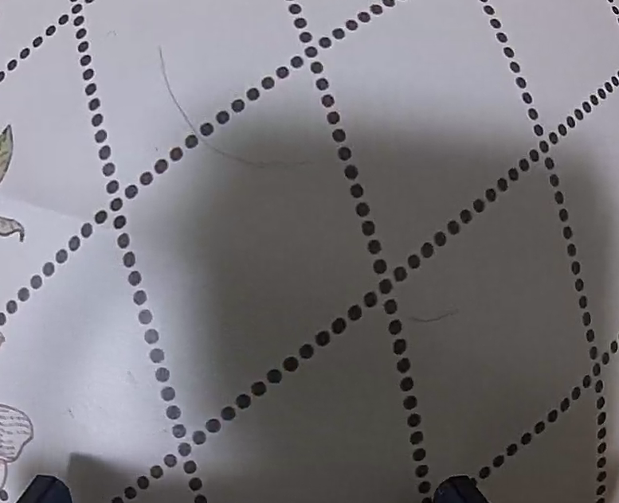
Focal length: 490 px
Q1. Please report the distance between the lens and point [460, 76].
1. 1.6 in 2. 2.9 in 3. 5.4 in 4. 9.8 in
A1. 3.

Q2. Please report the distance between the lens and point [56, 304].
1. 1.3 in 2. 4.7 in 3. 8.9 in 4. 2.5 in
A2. 2.

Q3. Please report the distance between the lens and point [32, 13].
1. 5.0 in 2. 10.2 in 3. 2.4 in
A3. 1.

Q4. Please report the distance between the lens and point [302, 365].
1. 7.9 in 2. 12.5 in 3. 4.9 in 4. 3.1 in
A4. 3.

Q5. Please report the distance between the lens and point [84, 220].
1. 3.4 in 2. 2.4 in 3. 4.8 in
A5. 3.

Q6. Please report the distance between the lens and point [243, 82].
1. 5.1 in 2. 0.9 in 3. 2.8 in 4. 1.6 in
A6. 1.

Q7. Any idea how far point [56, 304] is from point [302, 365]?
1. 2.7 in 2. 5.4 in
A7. 1.

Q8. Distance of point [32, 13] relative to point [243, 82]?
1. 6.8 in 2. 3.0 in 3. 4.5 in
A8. 2.

